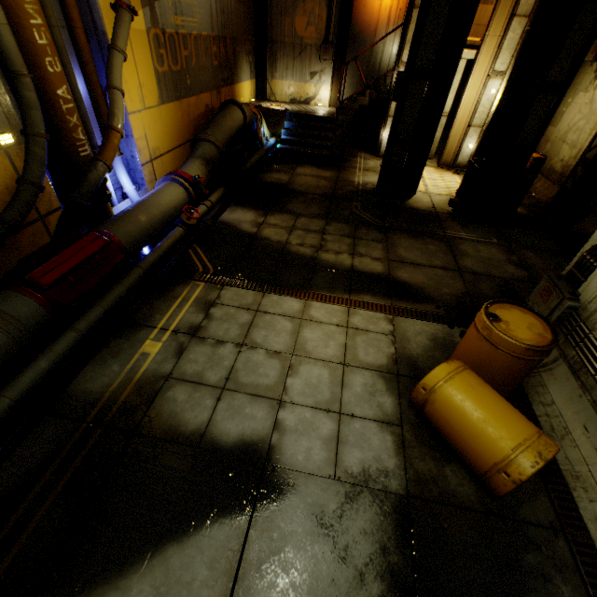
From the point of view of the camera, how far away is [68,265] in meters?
4.25

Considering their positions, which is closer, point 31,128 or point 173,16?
point 31,128

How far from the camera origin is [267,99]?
14.0m

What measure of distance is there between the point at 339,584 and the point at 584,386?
3.65 metres

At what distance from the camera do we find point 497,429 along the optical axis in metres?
2.87

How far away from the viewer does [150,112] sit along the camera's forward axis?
7.06 meters

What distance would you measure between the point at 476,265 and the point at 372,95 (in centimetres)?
883

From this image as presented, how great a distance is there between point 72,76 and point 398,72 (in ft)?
23.1

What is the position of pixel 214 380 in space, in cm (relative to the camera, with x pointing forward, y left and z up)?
(390, 110, -107)

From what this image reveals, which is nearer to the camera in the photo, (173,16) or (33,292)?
(33,292)

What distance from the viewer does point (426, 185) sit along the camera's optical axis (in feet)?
33.6

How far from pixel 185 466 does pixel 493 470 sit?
302cm

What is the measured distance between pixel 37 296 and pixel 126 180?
151 inches

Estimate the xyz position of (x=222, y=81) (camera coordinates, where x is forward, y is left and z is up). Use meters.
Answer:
(10.37, 2.64, 7.53)

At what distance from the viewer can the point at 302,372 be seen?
4090 mm

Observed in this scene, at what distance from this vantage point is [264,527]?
277 centimetres

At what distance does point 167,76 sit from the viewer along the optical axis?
7441 mm

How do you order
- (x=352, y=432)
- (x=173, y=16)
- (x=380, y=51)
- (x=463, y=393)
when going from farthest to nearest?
(x=380, y=51)
(x=173, y=16)
(x=352, y=432)
(x=463, y=393)

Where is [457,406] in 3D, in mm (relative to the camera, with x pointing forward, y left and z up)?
(3100, -1652, -1119)

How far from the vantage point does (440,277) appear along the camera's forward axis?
19.9 ft

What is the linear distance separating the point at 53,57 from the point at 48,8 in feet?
2.71

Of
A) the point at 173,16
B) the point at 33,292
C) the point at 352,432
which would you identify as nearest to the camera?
the point at 352,432
